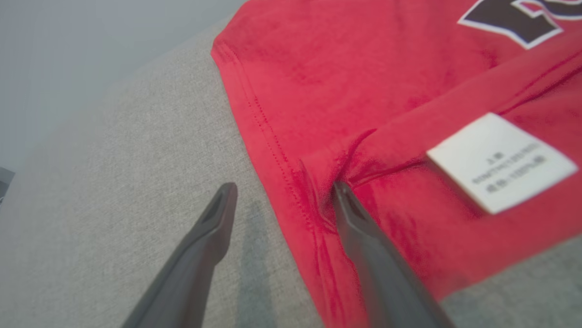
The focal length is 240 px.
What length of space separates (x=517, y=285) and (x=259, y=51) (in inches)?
6.98

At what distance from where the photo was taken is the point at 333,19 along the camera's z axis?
157 mm

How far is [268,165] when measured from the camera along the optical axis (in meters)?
0.12

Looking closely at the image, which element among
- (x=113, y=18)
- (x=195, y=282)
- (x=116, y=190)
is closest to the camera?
(x=195, y=282)

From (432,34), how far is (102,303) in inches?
9.07

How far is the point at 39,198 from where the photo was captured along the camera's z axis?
0.621 ft

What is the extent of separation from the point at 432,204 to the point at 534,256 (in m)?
0.04

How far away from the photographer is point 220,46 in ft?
0.61

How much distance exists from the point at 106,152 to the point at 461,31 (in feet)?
0.83

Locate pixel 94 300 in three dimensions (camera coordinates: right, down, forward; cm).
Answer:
(-10.7, 7.4, 12.0)

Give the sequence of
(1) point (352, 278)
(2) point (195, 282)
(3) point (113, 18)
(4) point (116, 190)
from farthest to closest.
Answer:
(3) point (113, 18) > (4) point (116, 190) > (1) point (352, 278) > (2) point (195, 282)

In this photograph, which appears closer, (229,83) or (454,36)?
(454,36)

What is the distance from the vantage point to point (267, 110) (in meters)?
0.14

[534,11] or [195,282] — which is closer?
[195,282]

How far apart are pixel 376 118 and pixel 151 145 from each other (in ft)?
0.49

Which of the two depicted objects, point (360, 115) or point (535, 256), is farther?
point (360, 115)

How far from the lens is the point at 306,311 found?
89 millimetres

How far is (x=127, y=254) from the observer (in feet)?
0.42

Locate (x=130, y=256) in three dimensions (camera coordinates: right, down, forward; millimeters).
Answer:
(-88, 51, 126)

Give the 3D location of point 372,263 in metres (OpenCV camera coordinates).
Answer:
(0.024, 0.029, 0.068)

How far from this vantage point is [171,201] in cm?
13.5

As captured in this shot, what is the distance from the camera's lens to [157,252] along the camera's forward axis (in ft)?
0.40

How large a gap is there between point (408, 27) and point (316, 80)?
0.201ft
